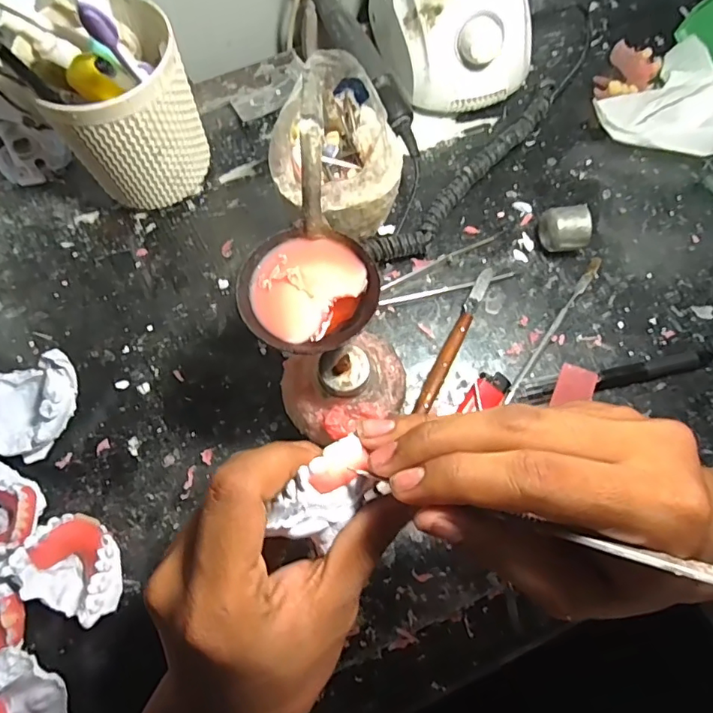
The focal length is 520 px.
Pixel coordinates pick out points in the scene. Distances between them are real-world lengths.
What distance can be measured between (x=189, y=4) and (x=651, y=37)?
0.391 metres

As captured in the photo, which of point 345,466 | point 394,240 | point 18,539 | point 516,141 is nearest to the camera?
point 345,466

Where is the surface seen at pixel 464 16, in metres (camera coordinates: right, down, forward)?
(0.078, -0.248, 0.374)

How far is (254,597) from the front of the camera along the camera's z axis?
0.578 ft

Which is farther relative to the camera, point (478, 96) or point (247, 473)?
point (478, 96)

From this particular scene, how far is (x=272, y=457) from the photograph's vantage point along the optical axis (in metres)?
0.193

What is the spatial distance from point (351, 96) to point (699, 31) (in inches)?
11.99

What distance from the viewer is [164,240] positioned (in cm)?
39.1

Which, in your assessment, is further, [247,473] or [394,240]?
[394,240]

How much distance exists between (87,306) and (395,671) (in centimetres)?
31.7

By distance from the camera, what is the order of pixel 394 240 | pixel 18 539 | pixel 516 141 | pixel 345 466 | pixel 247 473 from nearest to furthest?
1. pixel 247 473
2. pixel 345 466
3. pixel 18 539
4. pixel 394 240
5. pixel 516 141

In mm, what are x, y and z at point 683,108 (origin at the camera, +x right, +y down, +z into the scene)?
(254, -193, 404)

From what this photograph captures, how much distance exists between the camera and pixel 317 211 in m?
0.269

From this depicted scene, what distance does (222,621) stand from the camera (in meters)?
0.169

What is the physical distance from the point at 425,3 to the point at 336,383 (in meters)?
0.293

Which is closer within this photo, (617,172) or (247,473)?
(247,473)

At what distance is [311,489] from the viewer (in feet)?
0.670

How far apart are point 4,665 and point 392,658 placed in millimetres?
206

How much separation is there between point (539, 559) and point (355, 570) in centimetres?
7.2

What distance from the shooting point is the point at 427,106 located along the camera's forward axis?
0.413 metres

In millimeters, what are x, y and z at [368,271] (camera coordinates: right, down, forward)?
(6, -44, 268)

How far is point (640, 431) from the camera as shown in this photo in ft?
0.592

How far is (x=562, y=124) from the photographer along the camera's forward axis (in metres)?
0.423
